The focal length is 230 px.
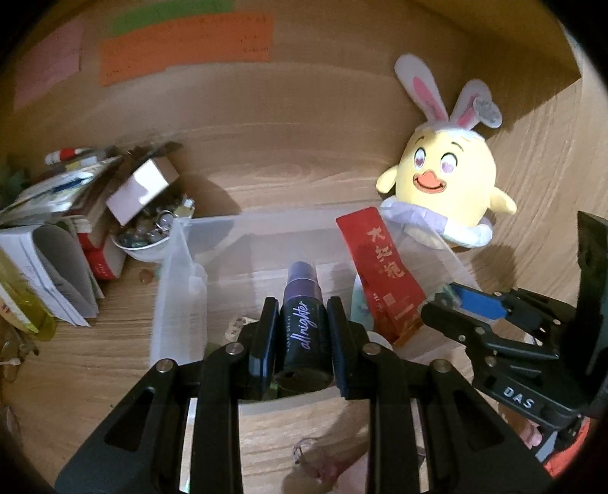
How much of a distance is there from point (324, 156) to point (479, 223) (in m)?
0.235

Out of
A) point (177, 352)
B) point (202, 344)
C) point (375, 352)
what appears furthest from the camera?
point (202, 344)

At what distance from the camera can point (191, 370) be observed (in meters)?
0.069

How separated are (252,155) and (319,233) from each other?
139 millimetres

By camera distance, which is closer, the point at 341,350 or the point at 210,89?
the point at 341,350

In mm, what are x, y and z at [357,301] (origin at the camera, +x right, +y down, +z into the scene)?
(52, 54, 219)

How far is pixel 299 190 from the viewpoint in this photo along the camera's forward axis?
1.104 ft

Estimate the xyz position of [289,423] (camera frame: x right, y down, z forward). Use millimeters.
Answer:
(-11, 139, 144)

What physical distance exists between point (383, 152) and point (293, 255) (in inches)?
8.77

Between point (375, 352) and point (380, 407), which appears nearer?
point (380, 407)

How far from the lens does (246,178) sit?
0.978 ft

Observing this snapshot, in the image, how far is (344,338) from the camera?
82mm

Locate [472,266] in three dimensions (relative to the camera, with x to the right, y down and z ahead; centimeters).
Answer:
(26.6, 3.3, 29.6)

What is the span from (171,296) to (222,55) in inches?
9.73

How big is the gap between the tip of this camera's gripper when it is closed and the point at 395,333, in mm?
106

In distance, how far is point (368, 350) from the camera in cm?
7.5

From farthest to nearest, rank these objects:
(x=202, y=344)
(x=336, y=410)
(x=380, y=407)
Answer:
(x=202, y=344), (x=336, y=410), (x=380, y=407)

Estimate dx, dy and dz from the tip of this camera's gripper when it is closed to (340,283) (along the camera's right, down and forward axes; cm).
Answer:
(4.1, 0.7, 12.4)

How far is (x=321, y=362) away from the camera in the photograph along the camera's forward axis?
0.261ft

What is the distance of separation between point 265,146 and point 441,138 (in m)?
0.225

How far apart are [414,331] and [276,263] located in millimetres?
159

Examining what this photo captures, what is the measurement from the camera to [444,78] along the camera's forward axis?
0.818 ft

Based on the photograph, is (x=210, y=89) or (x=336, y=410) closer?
(x=336, y=410)

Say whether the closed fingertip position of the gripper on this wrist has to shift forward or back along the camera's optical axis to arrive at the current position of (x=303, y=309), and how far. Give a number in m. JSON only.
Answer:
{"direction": "back", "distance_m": 0.027}

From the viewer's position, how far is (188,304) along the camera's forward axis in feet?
0.595

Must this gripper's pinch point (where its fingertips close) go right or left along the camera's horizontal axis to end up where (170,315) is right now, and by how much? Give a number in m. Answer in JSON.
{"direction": "left", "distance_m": 0.090}

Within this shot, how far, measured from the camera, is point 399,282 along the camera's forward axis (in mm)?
209
